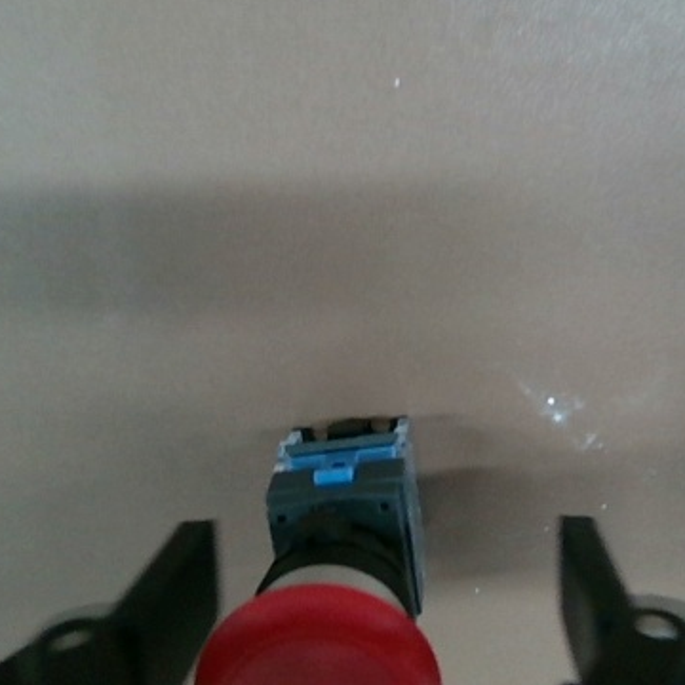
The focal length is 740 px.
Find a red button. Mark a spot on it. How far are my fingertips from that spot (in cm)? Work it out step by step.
Where the fingertips would meet: at (389, 547), depth ≈ 16.4 cm
Red button: at (309, 649), depth ≈ 10.7 cm
Ahead = object depth - fingertip depth = 10.7 - 16.4 = -5.7 cm
Right of the fingertips ≈ -0.8 cm
Down from the fingertips ≈ -0.7 cm
Straight-line distance = sqrt(ahead^2 + right^2 + down^2) = sqrt((-5.7)^2 + (-0.8)^2 + (-0.7)^2) = 5.8 cm
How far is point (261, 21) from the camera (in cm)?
16.3
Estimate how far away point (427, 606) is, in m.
0.190
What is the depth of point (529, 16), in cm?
16.4
